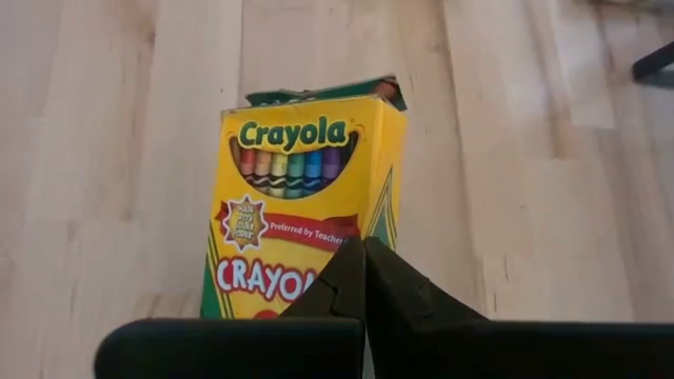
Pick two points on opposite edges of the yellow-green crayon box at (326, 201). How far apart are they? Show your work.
Actual size ~ 7.3 cm
Endpoints: (215, 192), (397, 208)
Size in the image = sqrt((397 - 215)**2 + (208 - 192)**2) = 183 px
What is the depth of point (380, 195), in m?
0.118
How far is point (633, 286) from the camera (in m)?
0.223
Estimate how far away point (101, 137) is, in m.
0.170
